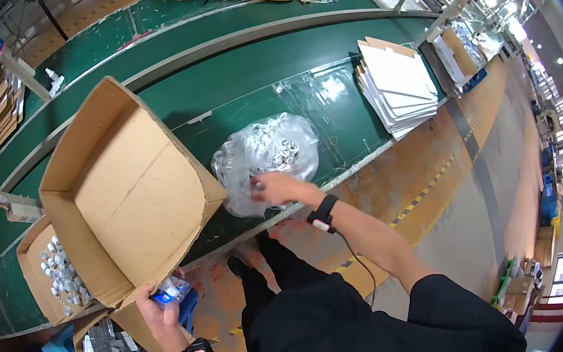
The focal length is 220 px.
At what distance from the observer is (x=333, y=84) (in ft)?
2.65

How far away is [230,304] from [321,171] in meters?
1.04

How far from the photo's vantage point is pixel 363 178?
1635 mm

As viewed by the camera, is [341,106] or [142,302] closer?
[142,302]

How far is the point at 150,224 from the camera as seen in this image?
0.49m

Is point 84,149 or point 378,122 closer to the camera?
point 84,149

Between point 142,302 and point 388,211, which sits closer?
point 142,302

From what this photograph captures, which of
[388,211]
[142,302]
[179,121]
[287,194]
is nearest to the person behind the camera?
[142,302]

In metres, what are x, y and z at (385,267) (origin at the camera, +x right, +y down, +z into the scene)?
(0.202, 0.174, 0.369)

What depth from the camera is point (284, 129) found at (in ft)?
2.24

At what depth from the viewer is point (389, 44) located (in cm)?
88.0

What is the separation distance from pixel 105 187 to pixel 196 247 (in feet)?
1.06

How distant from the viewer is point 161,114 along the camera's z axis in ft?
2.18

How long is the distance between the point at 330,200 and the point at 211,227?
0.36 meters

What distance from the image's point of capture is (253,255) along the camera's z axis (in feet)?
4.20

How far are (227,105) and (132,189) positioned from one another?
0.41m

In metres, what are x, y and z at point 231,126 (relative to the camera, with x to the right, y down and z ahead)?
(-0.160, -0.160, 0.694)

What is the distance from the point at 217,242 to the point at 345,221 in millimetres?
393

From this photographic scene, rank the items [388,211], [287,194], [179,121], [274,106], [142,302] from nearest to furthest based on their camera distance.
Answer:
1. [142,302]
2. [287,194]
3. [179,121]
4. [274,106]
5. [388,211]

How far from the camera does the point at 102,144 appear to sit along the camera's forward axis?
1.627 ft

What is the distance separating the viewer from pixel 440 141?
1.96 metres

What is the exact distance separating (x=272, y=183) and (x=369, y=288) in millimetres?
1431

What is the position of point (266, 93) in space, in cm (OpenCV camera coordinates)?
(-4.8, -29.2, 75.1)
